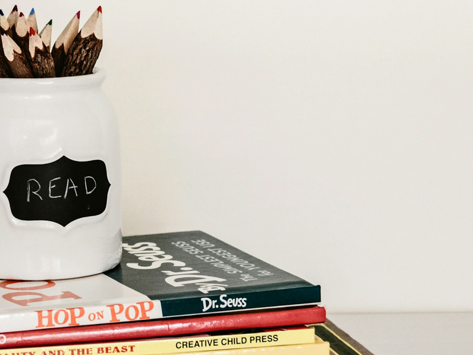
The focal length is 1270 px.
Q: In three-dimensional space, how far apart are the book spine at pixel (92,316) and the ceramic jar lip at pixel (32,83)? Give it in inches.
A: Estimated: 5.1 in.
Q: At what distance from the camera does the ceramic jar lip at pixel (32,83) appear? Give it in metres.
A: About 0.671 m.
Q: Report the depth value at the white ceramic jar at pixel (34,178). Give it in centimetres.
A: It's 67.3 cm away.
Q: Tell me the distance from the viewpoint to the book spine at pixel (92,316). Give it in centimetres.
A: That's 62.8 cm.
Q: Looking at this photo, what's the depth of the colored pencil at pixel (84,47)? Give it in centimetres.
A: Approximately 68.4 cm.
